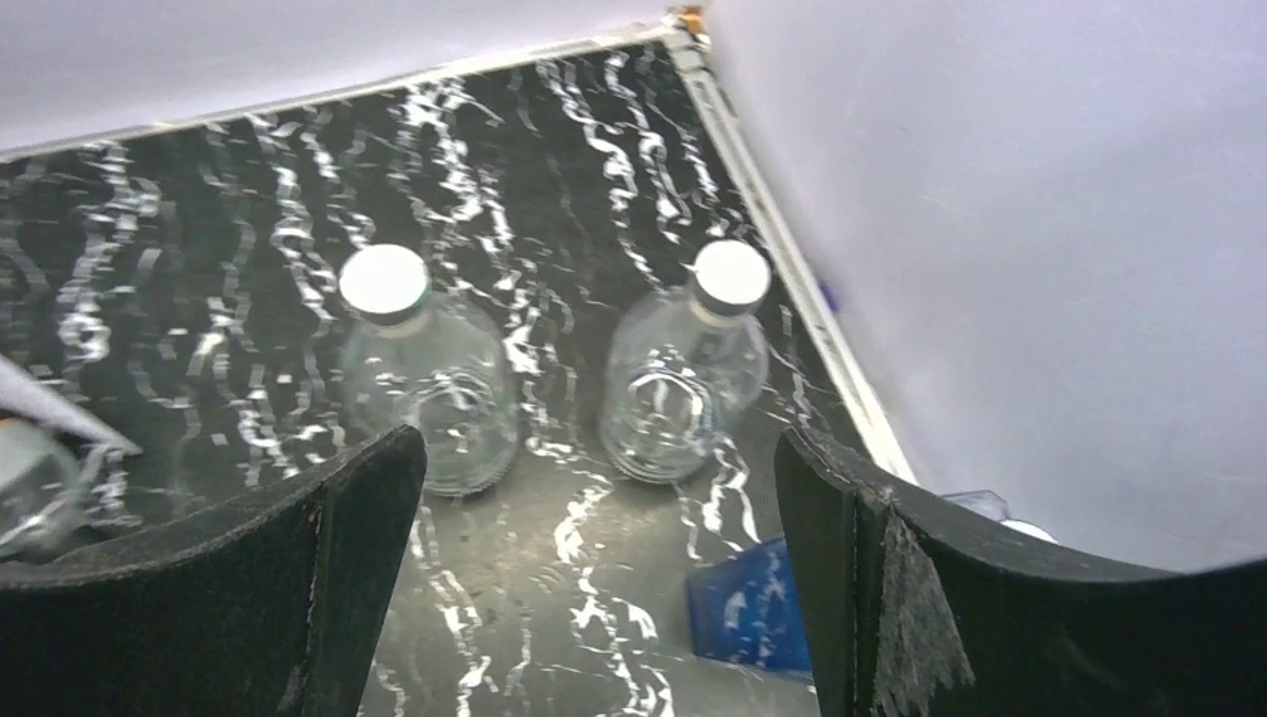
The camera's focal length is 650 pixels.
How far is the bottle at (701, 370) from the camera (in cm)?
36.7
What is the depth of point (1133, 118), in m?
0.306
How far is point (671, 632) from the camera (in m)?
0.446
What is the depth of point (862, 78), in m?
0.472
